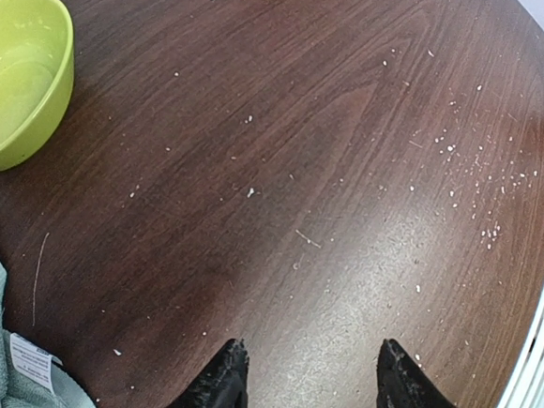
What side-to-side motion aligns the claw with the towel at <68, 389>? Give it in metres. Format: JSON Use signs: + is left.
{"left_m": 0.129}

